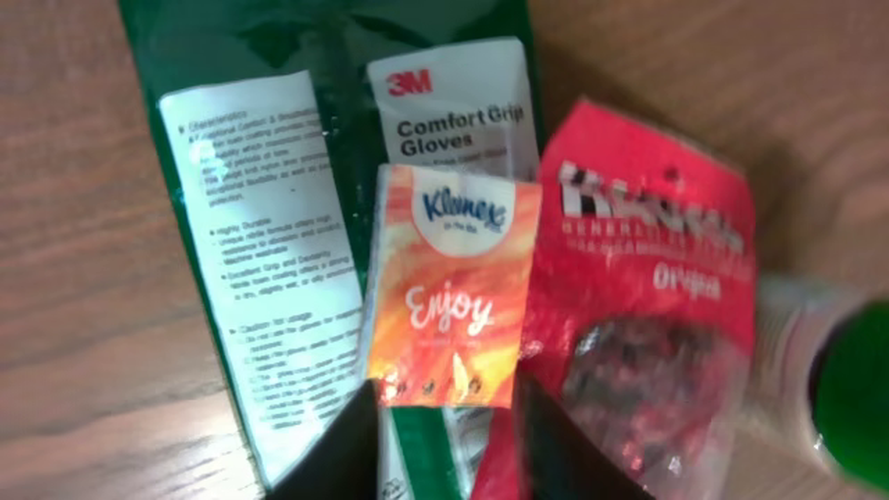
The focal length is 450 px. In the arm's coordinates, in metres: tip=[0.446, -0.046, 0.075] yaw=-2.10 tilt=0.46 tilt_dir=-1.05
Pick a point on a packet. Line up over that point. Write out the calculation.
Packet: at (636, 338)
Where the gripper would land: (408, 361)
Error right in the image ~ 0.080 m
Error up in the image ~ 0.002 m
Image right, in the arm's axes = (cos(yaw), sin(yaw)) = (cos(-2.10), sin(-2.10)) = (-0.505, -0.863)
Image up, in the arm's axes = (-sin(yaw), cos(yaw)) = (0.863, -0.505)
Move = error right * image right + error up * image up = 0.080 * (-0.505, -0.863) + 0.002 * (0.863, -0.505) = (-0.039, -0.070) m
New position = tip + move = (0.446, -0.046) + (-0.039, -0.070) = (0.407, -0.116) m
Length of the move = sqrt((-0.039)**2 + (-0.070)**2) = 0.080 m
Lined up to begin with (within 0.02 m)? 0.080 >= 0.02, so no
